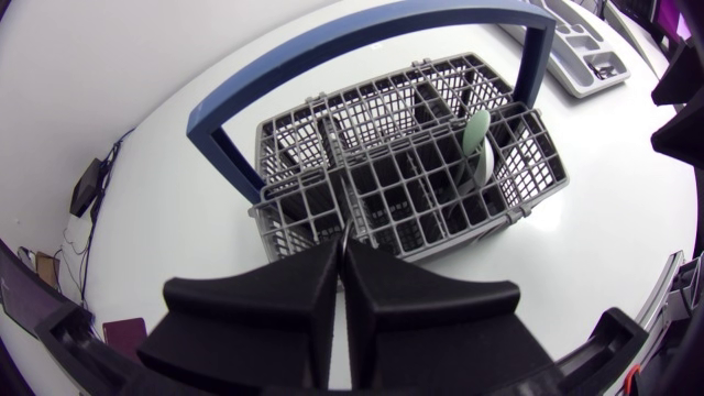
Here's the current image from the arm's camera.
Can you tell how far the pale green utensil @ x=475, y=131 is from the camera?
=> 5.4 inches
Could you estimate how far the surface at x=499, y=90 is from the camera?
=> 6.7 inches
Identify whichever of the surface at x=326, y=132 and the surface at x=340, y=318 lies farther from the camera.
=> the surface at x=340, y=318
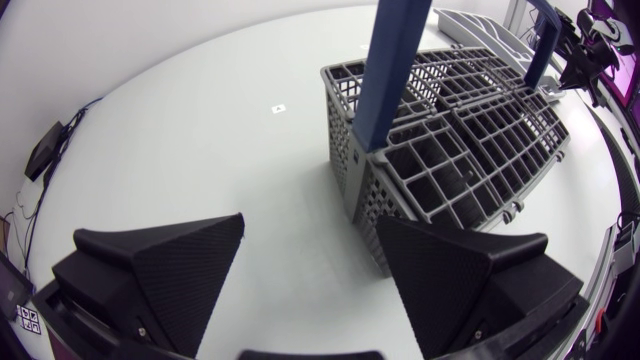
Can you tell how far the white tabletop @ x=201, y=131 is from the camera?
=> 11.9 inches
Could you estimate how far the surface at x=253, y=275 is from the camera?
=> 7.5 inches
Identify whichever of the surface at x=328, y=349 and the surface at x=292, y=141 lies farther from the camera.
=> the surface at x=292, y=141
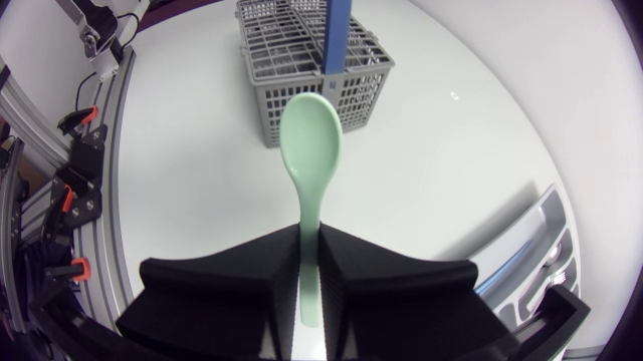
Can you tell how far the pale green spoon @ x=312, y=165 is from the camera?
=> 3.8 inches
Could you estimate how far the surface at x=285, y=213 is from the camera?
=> 10.2 inches
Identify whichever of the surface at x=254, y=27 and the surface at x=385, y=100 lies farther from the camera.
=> the surface at x=385, y=100
